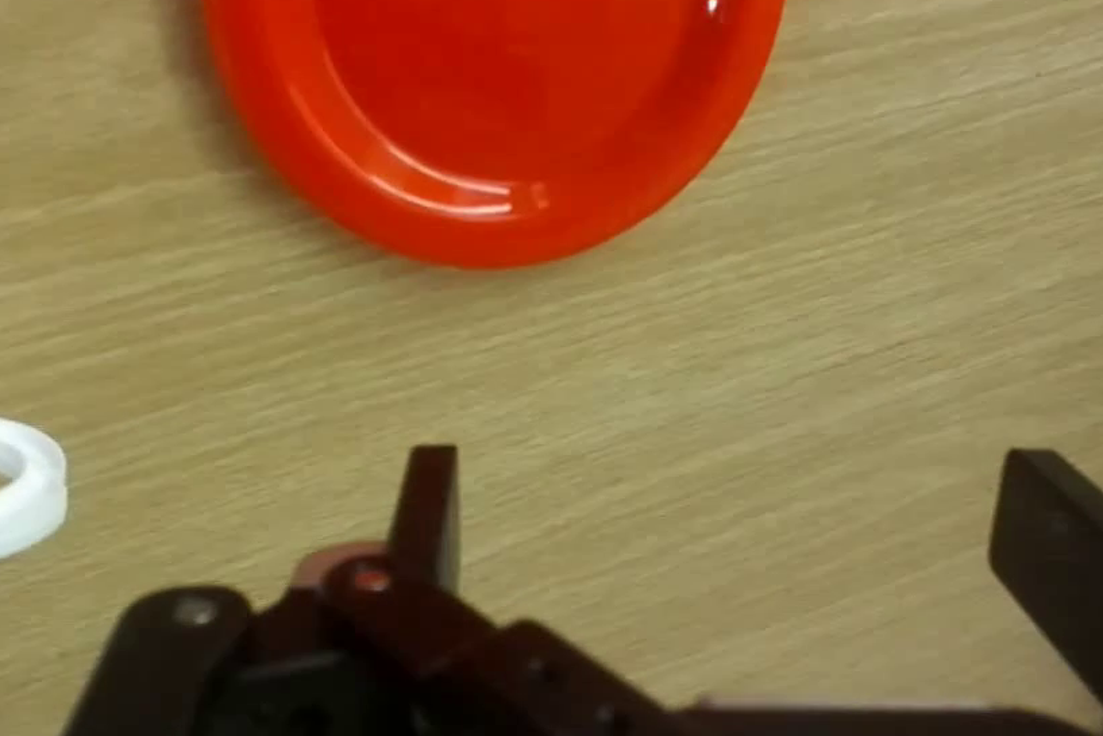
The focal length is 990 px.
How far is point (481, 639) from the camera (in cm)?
9.7
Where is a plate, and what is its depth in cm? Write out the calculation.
Position in the image: (496, 33)
Opposite edges: (215, 70), (763, 70)
Size in the image = 763 - 215 = 548 px
Actual size ≈ 13.2 cm
Distance = focal length * actual size / size in the image = 990 * 13.2 / 548 = 23.8 cm
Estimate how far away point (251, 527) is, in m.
0.27
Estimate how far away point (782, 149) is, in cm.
27.4
